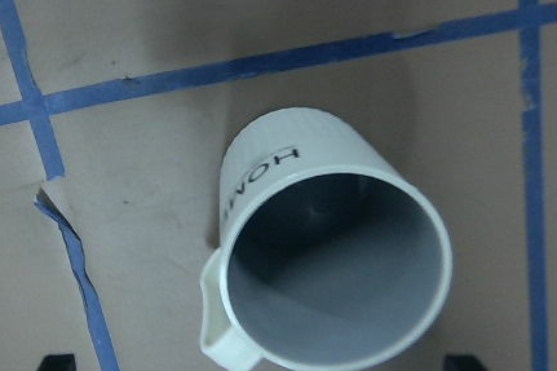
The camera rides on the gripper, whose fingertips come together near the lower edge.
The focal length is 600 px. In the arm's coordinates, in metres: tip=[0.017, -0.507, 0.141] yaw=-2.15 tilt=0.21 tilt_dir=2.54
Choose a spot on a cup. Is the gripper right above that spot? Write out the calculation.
Cup: at (325, 278)
Where the gripper would land: (235, 180)
Error right in the picture: about 0.041 m
Error up in the picture: about -0.038 m
Picture right, in the arm's axes = (cos(yaw), sin(yaw)) = (cos(-2.15), sin(-2.15)) = (-0.547, -0.837)
Picture up, in the arm's axes = (-sin(yaw), cos(yaw)) = (0.837, -0.547)
Move = error right * picture right + error up * picture up = 0.041 * (-0.547, -0.837) + (-0.038) * (0.837, -0.547) = (-0.054, -0.014) m
Goal = tip + move = (0.017, -0.507) + (-0.054, -0.014) = (-0.037, -0.521) m
Distance to move = sqrt((-0.054)^2 + (-0.014)^2) = 0.056 m
Lined up (within 0.02 m)? 0.056 >= 0.02, so no
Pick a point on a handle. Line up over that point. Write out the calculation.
Handle: at (224, 343)
Where the gripper would land: (235, 180)
Error right in the picture: about -0.007 m
Error up in the picture: about -0.040 m
Picture right, in the arm's axes = (cos(yaw), sin(yaw)) = (cos(-2.15), sin(-2.15)) = (-0.547, -0.837)
Picture up, in the arm's axes = (-sin(yaw), cos(yaw)) = (0.837, -0.547)
Move = error right * picture right + error up * picture up = -0.007 * (-0.547, -0.837) + (-0.040) * (0.837, -0.547) = (-0.030, 0.028) m
Goal = tip + move = (0.017, -0.507) + (-0.030, 0.028) = (-0.013, -0.479) m
Distance to move = sqrt((-0.030)^2 + 0.028^2) = 0.041 m
Lined up before the move (within 0.02 m)? 0.041 >= 0.02, so no
